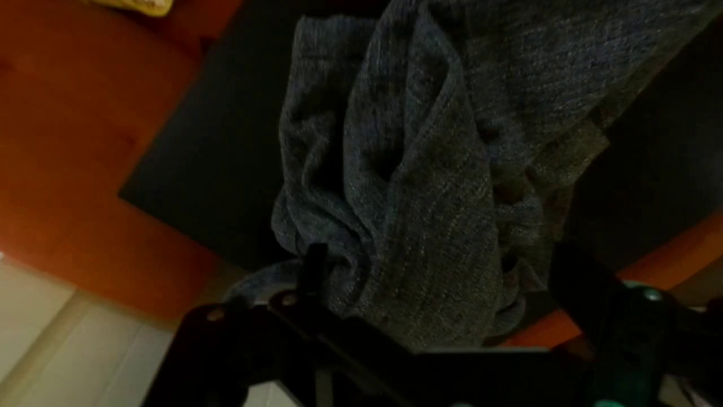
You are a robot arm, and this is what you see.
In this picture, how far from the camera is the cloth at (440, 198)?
Roughly 38.2 centimeters.
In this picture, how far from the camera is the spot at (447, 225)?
Roughly 38.7 centimeters.
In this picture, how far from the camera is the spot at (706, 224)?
Roughly 51.6 centimeters.
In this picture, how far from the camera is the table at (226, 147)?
Roughly 45.1 centimeters.
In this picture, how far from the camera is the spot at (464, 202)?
Roughly 38.2 centimeters.
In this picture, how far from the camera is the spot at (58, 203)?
Roughly 59.1 centimeters.
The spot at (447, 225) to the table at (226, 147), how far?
Roughly 25.0 centimeters.
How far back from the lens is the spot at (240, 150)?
Roughly 45.3 centimeters.
